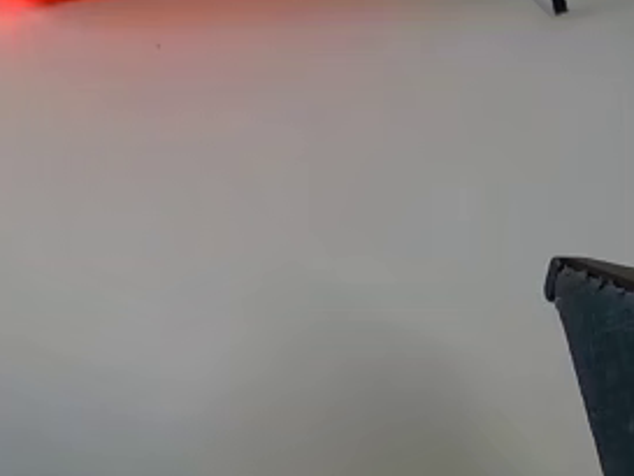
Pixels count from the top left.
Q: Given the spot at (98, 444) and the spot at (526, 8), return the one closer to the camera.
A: The spot at (98, 444)
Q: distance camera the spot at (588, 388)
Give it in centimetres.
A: 10.0 cm
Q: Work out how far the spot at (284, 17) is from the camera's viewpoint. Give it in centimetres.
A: 19.4 cm
